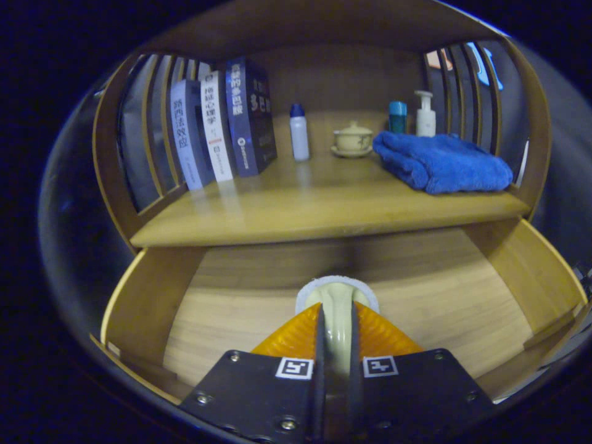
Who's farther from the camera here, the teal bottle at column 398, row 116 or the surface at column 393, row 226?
teal bottle at column 398, row 116
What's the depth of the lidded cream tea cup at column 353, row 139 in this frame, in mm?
334
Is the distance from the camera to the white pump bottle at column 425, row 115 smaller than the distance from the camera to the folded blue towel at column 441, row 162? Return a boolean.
false
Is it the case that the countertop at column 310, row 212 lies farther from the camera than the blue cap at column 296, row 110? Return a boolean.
false
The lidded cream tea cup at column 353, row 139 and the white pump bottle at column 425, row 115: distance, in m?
0.185
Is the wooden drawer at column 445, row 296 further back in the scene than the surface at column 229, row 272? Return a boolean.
false
